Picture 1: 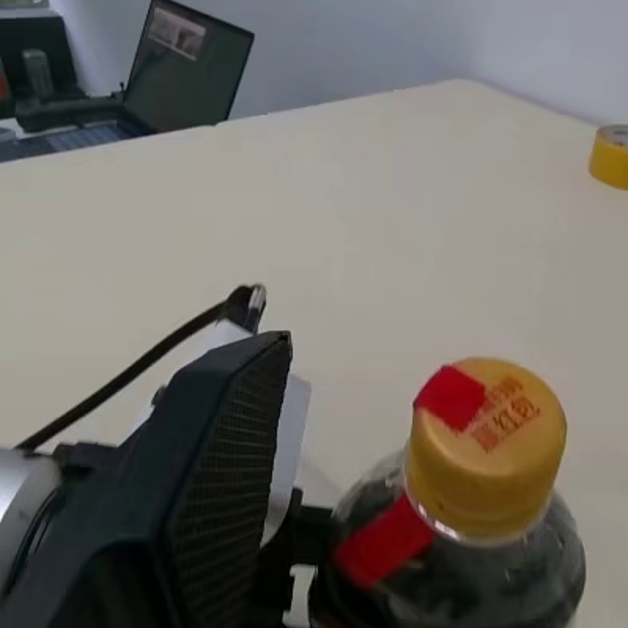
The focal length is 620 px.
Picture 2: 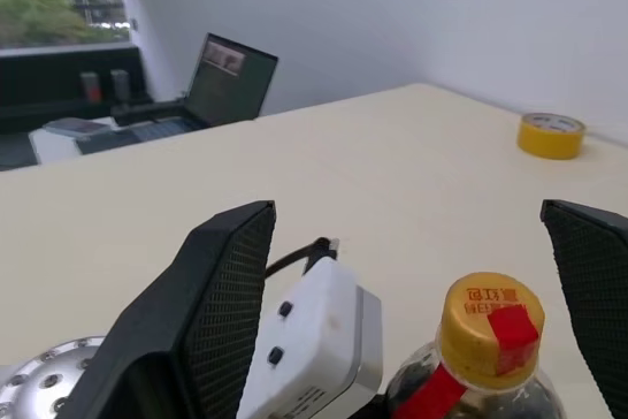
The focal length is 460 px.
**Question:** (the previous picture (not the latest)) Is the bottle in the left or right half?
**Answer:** Right.

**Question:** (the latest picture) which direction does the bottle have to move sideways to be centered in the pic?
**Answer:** Left.

